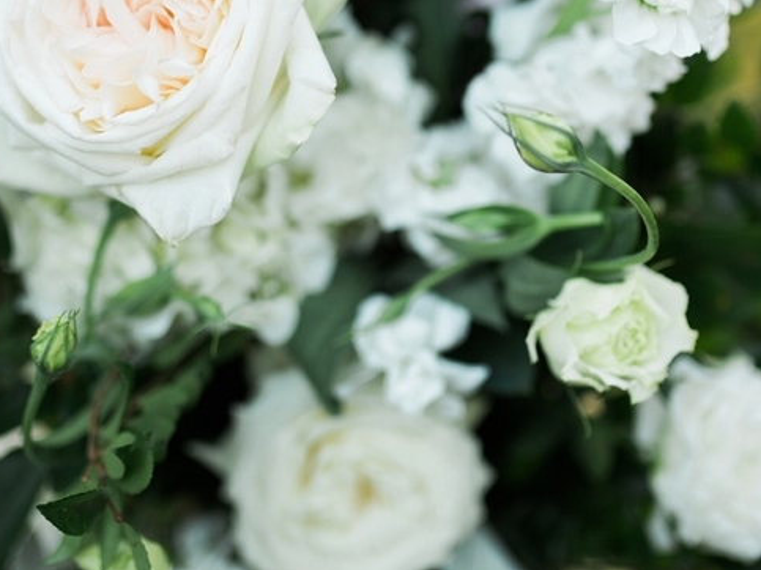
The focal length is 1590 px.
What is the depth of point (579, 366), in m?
0.443
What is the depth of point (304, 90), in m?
0.416
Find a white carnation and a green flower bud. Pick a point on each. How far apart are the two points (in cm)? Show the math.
White carnation: at (722, 458), depth ≈ 53.8 cm
Green flower bud: at (545, 142), depth ≈ 43.9 cm
Offset across the image ≈ 12.9 cm
Depth offset = 53.8 - 43.9 = 9.9 cm
Distance = sqrt(offset across the image^2 + depth offset^2) = sqrt(12.9^2 + 9.9^2) = 16.3 cm
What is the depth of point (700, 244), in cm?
52.9
